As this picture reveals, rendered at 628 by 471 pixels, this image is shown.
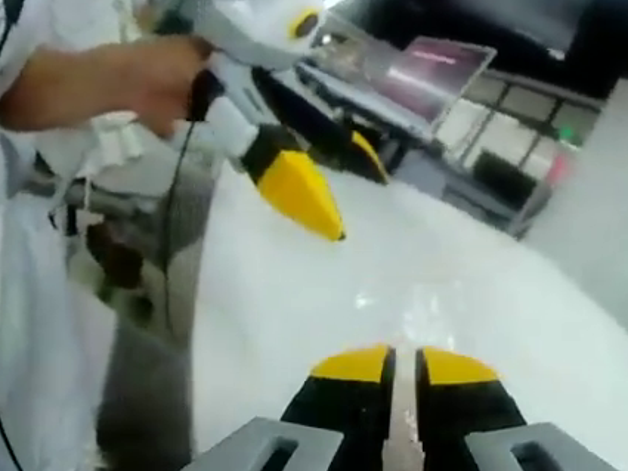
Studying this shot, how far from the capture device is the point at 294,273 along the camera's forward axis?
22.8 cm

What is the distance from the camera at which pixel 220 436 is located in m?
0.106

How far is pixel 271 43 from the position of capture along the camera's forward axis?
0.567 feet

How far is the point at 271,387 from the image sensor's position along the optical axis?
14.0cm

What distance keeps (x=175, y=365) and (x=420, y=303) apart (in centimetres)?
32.3

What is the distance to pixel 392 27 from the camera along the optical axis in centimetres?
420.7

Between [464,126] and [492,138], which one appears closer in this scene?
[492,138]

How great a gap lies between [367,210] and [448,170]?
7.216 ft

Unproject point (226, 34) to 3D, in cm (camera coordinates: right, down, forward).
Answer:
(-6.3, -12.1, 16.3)

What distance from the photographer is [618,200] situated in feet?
5.434

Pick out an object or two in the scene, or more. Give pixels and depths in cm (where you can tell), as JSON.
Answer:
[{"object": "screen", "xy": [411, 76], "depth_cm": 70.7}, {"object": "bag", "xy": [407, 428]}]

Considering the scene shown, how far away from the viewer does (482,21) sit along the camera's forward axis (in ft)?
1.677

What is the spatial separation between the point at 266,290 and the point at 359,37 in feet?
17.163

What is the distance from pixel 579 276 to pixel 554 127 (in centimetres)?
204.4

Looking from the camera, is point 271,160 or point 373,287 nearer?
point 271,160

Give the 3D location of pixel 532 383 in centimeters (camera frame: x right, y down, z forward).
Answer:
(18.7, 14.5, 21.3)

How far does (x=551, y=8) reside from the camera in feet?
1.234

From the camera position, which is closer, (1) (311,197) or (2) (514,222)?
(1) (311,197)
